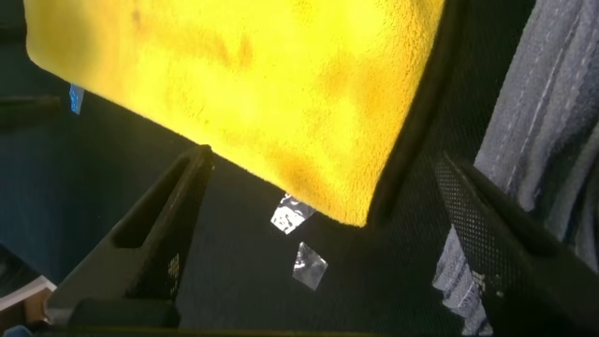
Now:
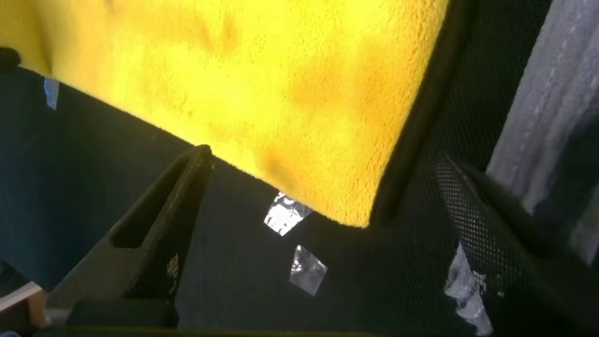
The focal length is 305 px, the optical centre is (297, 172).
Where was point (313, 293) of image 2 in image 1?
[314, 288]
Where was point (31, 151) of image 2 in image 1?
[53, 152]
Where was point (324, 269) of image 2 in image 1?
[325, 265]
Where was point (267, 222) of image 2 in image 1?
[273, 221]
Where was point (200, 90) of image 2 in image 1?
[217, 101]
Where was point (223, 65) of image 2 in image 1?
[238, 79]
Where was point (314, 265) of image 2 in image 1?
[316, 261]
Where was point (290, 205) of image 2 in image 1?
[295, 206]
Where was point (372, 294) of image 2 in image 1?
[368, 289]
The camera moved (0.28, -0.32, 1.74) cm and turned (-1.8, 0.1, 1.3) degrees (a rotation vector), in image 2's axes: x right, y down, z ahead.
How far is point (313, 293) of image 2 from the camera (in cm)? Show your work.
In image 1: (314, 288)
Lens distortion: small
Corrected for the turn = (314, 288) rotated by (1.8, -0.1, -1.3) degrees = (316, 277)
Disparity in y = 277 - 293 = -16 px
Pixels from centre = 277 - 172 = 105 px
Depth = (focal length * move down - pixels from centre * move ahead) / disparity = (305 * (-0.32) - 105 * 1.74) / (-16) = (-97.6 - 182.7) / (-16) = -280.3 / (-16) = 17.5 cm
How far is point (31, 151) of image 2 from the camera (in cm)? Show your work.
In image 1: (53, 152)
Lens distortion: small
Corrected for the turn = (53, 152) rotated by (1.8, -0.1, -1.3) degrees = (51, 148)
Disparity in x = 51 - 31 = 20 px
Pixels from centre = 51 - 297 = -246 px
Depth = (focal length * move right - pixels from centre * move ahead) / disparity = (305 * 0.28 - (-246) * 1.74) / 20 = (85.4 - (-428.04)) / 20 = 513.44 / 20 = 25.7 cm
